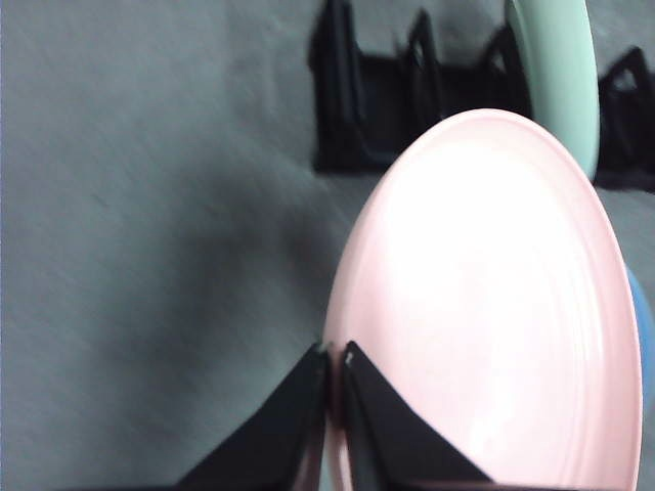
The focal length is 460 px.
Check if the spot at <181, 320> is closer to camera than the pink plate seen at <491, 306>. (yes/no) No
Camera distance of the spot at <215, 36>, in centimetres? 39.3 centimetres
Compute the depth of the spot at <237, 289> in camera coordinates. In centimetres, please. 32.7 centimetres
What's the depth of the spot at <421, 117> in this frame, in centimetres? 38.6 centimetres
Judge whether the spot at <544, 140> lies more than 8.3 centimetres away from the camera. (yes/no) Yes
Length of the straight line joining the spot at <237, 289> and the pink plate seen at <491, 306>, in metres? 0.190 metres
